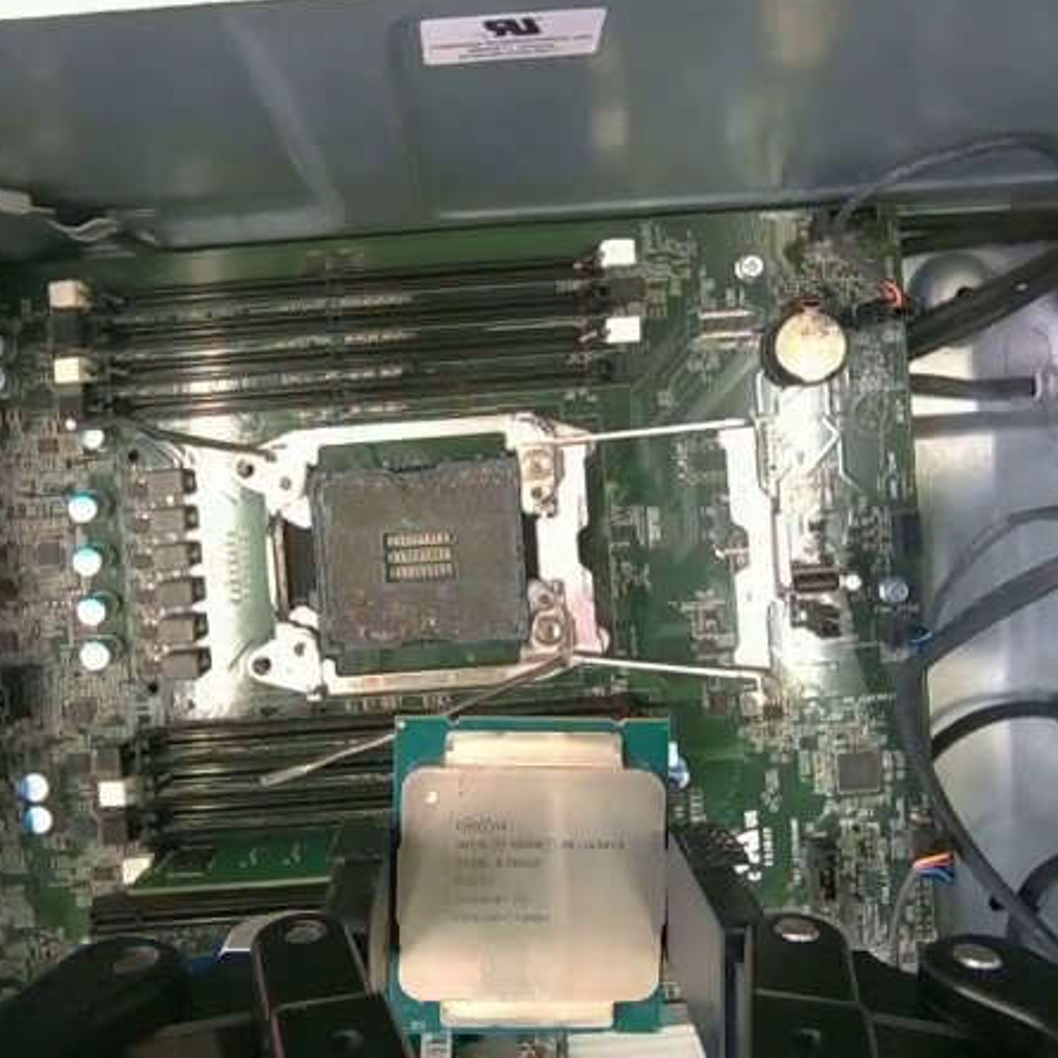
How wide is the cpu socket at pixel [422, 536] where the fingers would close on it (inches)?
3.4 in
